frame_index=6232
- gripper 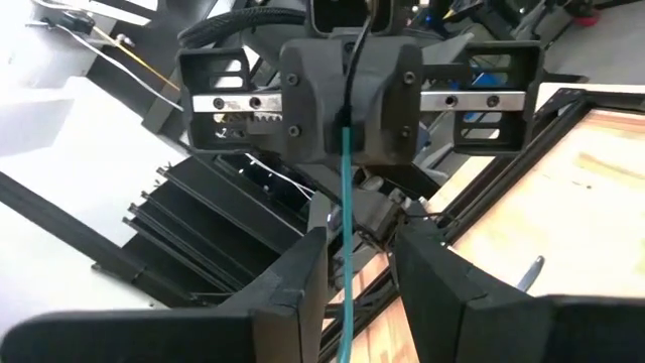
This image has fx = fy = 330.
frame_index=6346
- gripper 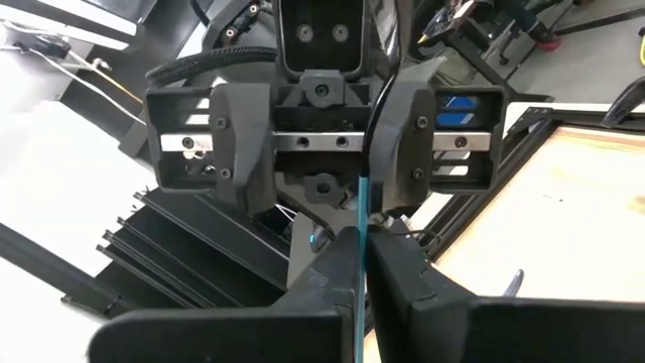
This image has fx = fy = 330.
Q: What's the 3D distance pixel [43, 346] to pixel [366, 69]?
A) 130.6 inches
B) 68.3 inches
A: A
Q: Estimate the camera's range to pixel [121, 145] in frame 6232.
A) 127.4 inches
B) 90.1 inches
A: A
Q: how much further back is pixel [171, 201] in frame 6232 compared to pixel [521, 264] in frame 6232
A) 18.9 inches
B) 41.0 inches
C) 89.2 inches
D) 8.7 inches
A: C
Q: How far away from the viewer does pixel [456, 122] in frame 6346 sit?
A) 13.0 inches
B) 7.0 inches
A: B
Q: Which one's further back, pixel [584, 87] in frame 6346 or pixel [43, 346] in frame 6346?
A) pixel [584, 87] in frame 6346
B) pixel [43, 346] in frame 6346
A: B
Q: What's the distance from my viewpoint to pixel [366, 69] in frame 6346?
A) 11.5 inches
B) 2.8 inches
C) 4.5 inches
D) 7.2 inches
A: D
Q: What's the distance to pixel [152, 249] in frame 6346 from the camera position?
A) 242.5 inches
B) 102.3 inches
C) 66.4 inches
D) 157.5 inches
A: B
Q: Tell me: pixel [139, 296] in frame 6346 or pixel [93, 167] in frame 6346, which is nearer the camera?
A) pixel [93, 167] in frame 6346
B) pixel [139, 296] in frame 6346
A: B
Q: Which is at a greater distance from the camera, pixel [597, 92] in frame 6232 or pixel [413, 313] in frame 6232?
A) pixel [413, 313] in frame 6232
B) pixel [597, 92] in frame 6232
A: B
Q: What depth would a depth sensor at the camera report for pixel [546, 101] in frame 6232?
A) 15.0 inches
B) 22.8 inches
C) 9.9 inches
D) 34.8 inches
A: B
